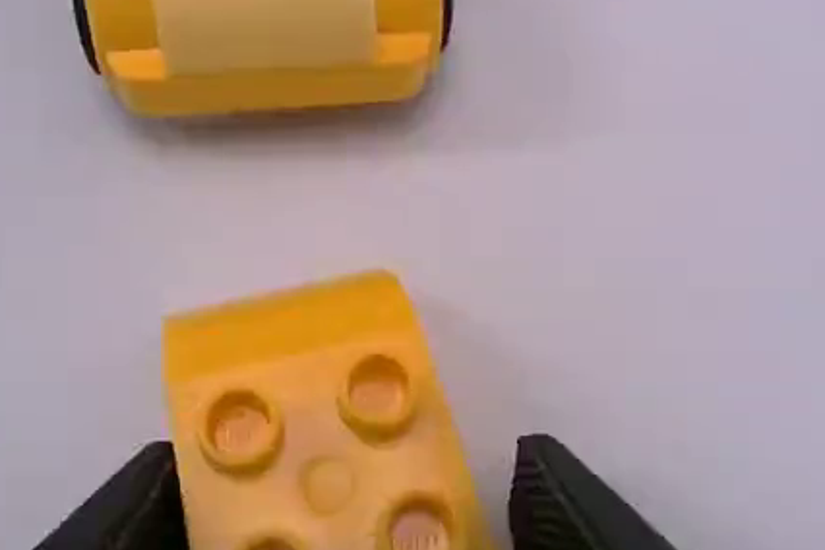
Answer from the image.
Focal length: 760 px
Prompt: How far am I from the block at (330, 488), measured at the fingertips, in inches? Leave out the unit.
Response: 0.4

